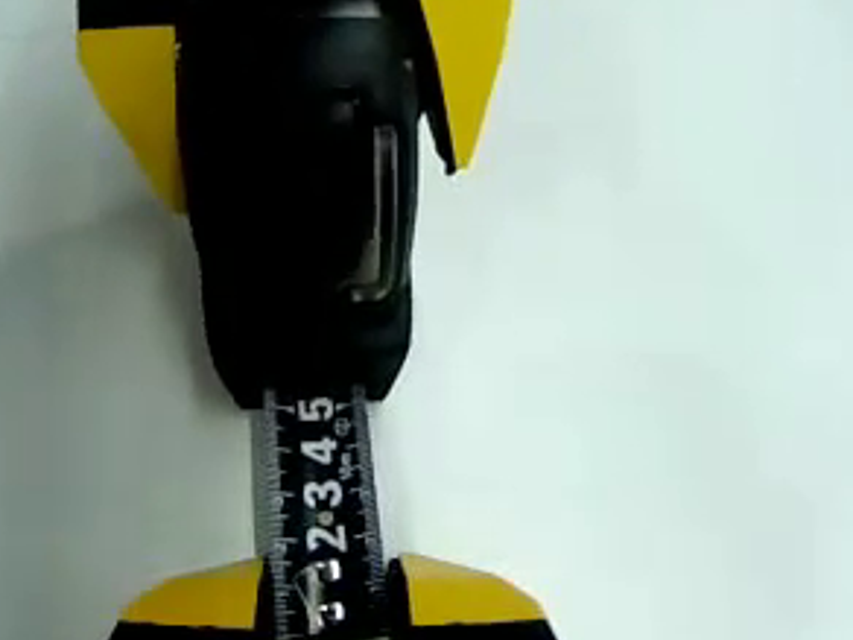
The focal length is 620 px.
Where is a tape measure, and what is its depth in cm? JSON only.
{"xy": [316, 507], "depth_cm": 12.3}
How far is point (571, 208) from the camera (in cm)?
18.6
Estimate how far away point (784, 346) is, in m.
0.153
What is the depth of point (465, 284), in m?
0.170
